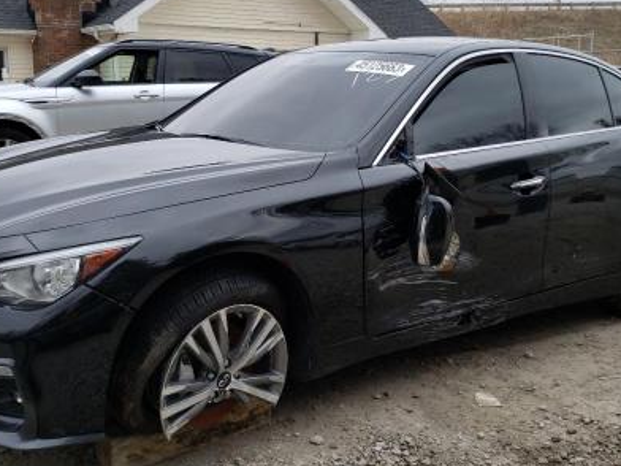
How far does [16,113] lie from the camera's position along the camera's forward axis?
352 inches

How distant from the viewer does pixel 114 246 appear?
107 inches

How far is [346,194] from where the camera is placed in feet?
10.8

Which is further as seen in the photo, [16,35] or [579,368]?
[16,35]

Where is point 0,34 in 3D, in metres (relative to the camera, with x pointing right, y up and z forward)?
(-6.76, 4.34, 17.53)

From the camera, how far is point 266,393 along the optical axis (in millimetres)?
3185

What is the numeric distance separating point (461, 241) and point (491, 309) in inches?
17.9

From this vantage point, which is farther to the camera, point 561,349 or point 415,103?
point 561,349

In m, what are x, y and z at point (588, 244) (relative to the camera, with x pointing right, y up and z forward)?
(1.50, -0.06, 4.32)

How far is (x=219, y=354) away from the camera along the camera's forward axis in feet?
9.82

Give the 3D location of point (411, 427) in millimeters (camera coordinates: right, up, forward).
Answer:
(435, -840, 3459)

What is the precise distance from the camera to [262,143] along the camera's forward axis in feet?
12.1

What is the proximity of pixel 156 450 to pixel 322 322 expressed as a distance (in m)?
0.82

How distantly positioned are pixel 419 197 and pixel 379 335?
0.62m

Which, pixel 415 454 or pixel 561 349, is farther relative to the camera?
pixel 561 349

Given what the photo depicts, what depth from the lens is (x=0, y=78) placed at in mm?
18156

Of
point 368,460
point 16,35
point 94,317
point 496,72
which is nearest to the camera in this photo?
point 94,317

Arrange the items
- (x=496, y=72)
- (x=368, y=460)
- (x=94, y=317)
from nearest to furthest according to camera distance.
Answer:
(x=94, y=317)
(x=368, y=460)
(x=496, y=72)

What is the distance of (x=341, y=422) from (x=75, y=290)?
4.61 feet

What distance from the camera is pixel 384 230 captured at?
133 inches

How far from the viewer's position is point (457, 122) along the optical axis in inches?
150

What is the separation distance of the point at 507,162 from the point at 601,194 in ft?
2.53

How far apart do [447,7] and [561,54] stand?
58685 mm
